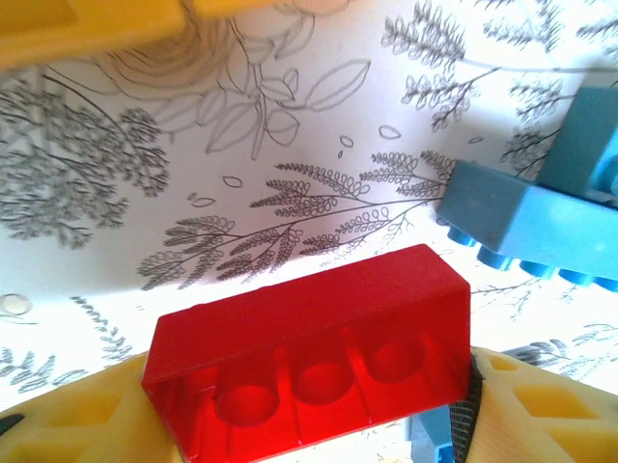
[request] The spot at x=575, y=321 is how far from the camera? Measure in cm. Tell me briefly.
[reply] Estimated at 15.9 cm.
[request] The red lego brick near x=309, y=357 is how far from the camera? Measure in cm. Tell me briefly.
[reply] Estimated at 7.6 cm.
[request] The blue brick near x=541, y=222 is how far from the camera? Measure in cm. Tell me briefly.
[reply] Estimated at 9.5 cm.
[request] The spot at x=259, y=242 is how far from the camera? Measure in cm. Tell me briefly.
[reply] Estimated at 11.6 cm.
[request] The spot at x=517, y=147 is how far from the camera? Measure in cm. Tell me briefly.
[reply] Estimated at 12.2 cm.
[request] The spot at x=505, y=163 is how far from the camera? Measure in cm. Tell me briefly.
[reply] Estimated at 12.3 cm.
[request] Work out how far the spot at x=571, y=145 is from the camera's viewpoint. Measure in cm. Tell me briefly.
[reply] 11.7 cm from the camera.
